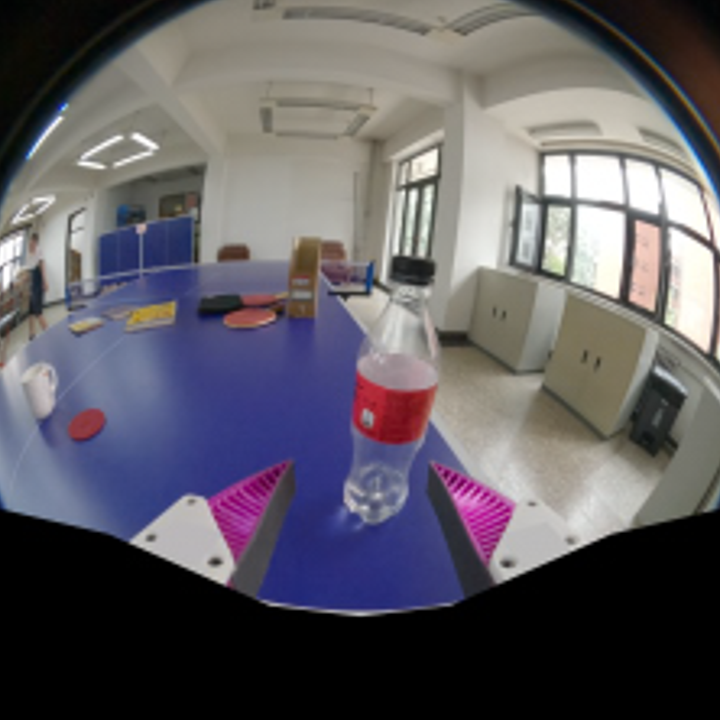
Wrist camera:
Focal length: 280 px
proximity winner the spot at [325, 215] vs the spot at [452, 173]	The spot at [452, 173]
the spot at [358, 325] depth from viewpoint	0.85 meters
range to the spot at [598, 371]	1.62 meters
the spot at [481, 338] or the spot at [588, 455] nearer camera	The spot at [588, 455]
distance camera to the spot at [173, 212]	6.33 meters
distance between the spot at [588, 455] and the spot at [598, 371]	0.69 meters
